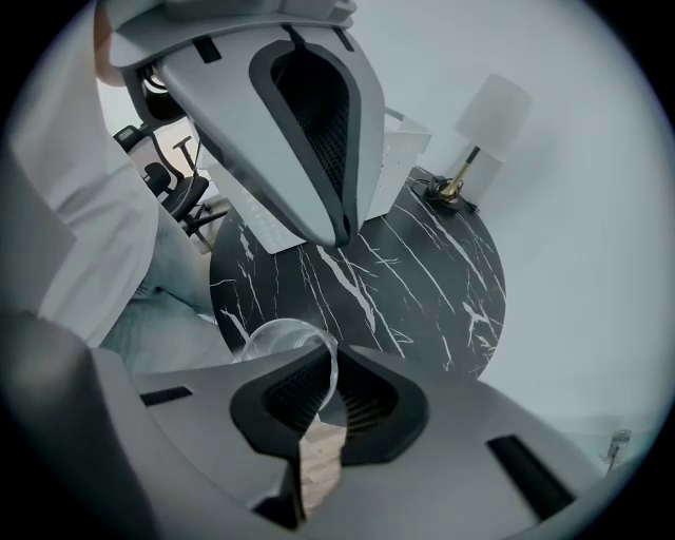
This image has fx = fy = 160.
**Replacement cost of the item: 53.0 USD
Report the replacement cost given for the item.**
The replacement cost given is 53.0 USD.

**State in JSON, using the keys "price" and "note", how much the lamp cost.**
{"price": null, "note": "The photo can't show how much the lamp cost."}

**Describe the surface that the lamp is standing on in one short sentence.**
It stands on a round black tabletop with white marble-like veins.

**what is distance between the spot at pixel x=274, y=304 and the round black marble table seen at x=422, y=275
Use cm. Digits only.**
30.8

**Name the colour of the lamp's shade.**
White

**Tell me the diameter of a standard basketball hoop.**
A standard basketball hoop is 18 inches (about 46 cm) in diameter.

